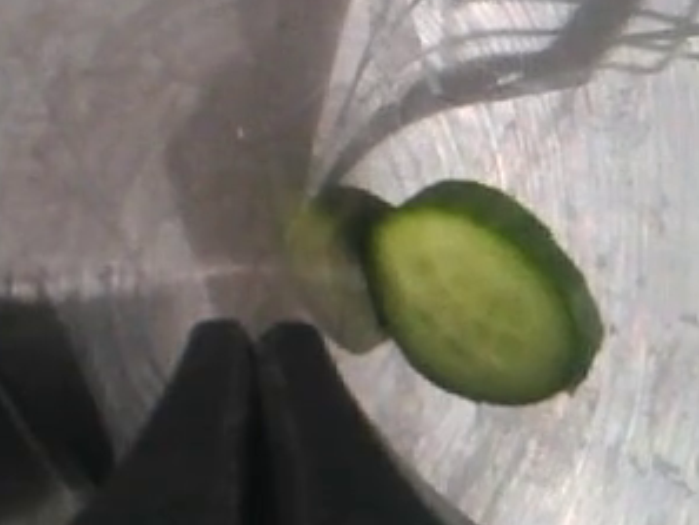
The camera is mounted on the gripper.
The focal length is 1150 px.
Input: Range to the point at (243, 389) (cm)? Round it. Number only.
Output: 10
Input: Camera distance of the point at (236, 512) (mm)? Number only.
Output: 85
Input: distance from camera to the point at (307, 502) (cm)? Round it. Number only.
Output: 9
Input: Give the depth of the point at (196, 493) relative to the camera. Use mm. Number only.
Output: 86
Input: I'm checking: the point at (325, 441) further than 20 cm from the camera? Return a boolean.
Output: false
